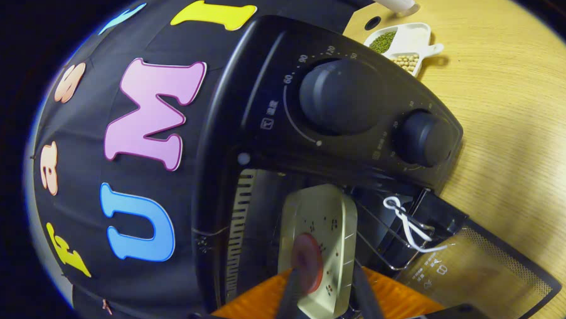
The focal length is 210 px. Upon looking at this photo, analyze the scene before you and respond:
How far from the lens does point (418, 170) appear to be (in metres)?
0.112

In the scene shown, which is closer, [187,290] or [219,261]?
[219,261]

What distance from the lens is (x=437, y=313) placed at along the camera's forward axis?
1.64 inches

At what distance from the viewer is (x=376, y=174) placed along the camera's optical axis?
105 millimetres

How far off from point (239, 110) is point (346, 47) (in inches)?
2.30

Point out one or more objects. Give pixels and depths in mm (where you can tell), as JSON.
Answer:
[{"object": "heating element ribs", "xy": [241, 230]}, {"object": "white cord", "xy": [409, 226]}, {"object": "table", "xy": [529, 142]}, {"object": "pale plate", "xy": [323, 230], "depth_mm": 176}, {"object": "wire rack", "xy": [383, 240]}, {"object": "black toaster oven", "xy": [355, 110], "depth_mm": 76}]

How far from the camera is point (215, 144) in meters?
0.079

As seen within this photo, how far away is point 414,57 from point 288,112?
0.237 metres

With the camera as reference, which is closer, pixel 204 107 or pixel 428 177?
pixel 428 177

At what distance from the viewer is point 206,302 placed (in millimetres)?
101

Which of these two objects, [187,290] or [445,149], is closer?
[445,149]

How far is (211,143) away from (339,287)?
0.151 metres

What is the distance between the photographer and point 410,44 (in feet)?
0.663

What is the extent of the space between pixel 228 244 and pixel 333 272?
103 millimetres

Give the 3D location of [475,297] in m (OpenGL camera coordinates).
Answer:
(0.150, -0.122, -0.068)

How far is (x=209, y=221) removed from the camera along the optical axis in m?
0.085

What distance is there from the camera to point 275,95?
78 millimetres

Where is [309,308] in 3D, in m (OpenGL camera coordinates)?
(0.019, -0.170, -0.154)
